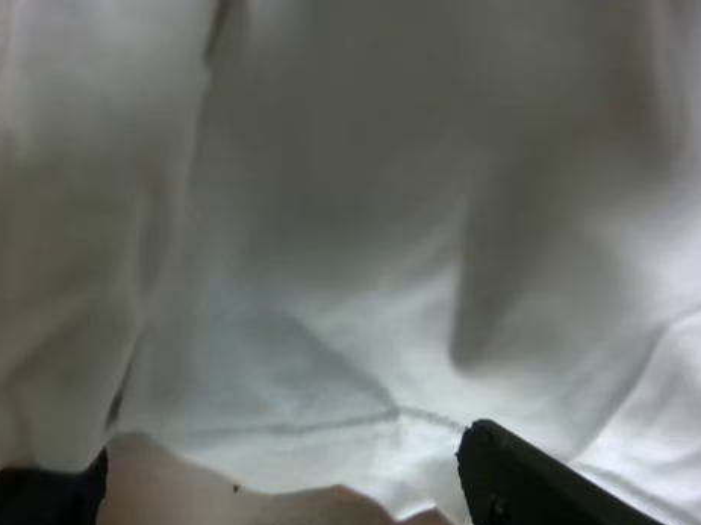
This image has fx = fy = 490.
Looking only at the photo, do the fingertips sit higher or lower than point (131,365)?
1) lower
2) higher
1)
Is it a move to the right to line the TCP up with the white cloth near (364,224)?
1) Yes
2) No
1)
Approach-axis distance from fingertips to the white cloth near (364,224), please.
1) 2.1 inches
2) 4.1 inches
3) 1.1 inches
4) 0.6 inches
3)
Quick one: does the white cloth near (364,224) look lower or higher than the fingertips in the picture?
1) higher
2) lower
1)
